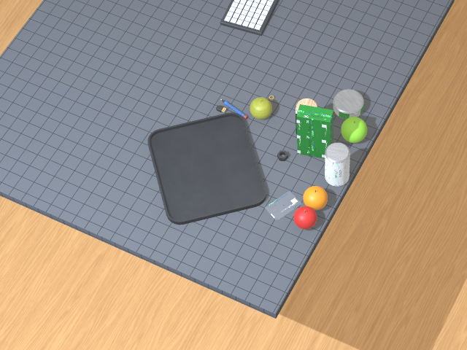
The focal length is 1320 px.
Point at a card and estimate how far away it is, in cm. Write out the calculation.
Pixel: (283, 205)
Edges: (271, 214), (295, 197)
Apparent size = √((295 − 271)² + (214 − 197)²) = 29 px
Physical size ≈ 8.1 cm
Distance = focal length × physical size ÷ apparent size = 1320 × 8.1 ÷ 29 = 368.7 cm
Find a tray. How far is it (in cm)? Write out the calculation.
Pixel: (206, 168)
Edges: (157, 180), (255, 156)
Apparent size = √((255 − 157)² + (180 − 156)²) = 101 px
Physical size ≈ 27.6 cm
Distance = focal length × physical size ÷ apparent size = 1320 × 27.6 ÷ 101 = 360.7 cm
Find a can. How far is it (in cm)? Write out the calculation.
Pixel: (348, 103)
Edges: (333, 104), (363, 104)
Apparent size = 363 − 333 = 30 px
Physical size ≈ 8.3 cm
Distance = focal length × physical size ÷ apparent size = 1320 × 8.3 ÷ 30 = 365.2 cm
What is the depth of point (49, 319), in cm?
426.8
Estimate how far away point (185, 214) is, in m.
3.519
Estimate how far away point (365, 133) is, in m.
3.585
